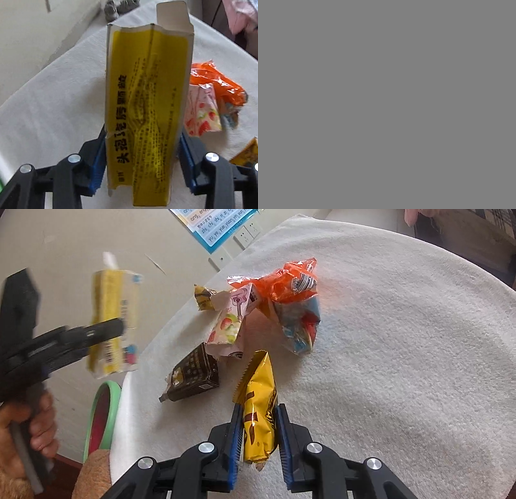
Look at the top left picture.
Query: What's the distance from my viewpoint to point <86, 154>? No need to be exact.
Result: Approx. 88 millimeters.
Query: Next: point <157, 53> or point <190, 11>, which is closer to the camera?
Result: Point <157, 53>.
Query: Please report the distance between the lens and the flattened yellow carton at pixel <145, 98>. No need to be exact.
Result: Approx. 89 millimeters.
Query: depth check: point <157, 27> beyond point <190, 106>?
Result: Nope.
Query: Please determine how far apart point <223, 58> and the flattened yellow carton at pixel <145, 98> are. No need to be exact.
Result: Approx. 320 millimeters.
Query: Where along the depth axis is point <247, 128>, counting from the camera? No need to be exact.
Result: Approx. 253 millimeters.
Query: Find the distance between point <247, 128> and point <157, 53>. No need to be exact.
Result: Approx. 271 millimeters.
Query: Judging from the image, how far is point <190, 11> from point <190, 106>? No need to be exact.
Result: Approx. 1245 millimeters.
